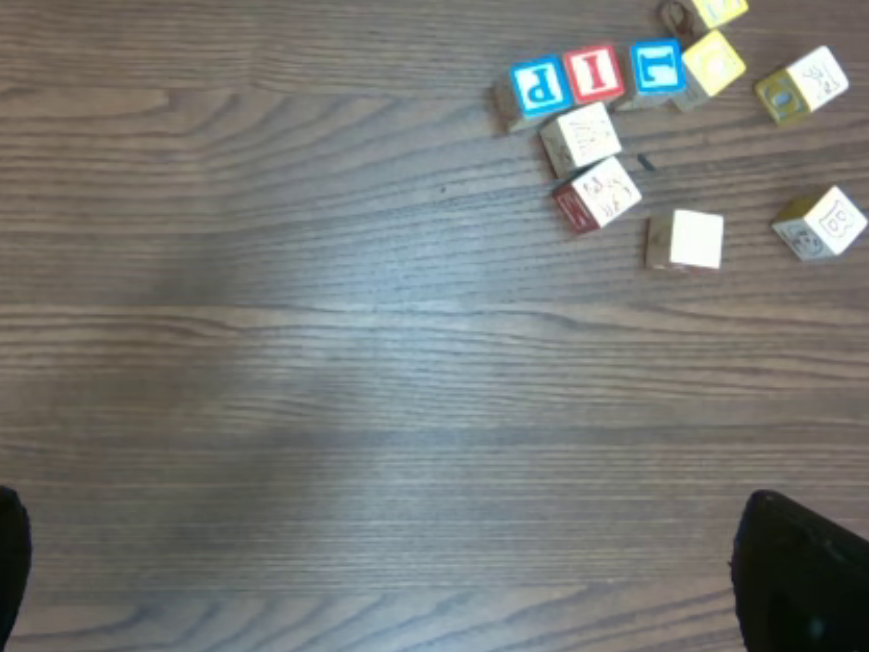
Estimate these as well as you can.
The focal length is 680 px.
[request] Check whether the pale wooden block at (580,138) lies right of the TCP.
Options: No | Yes
[reply] Yes
[request] Estimate the distance between the camera and the pale wooden block at (580,138).
Options: 83.9 centimeters | 37.7 centimeters | 56.2 centimeters | 25.2 centimeters
[reply] 37.7 centimeters
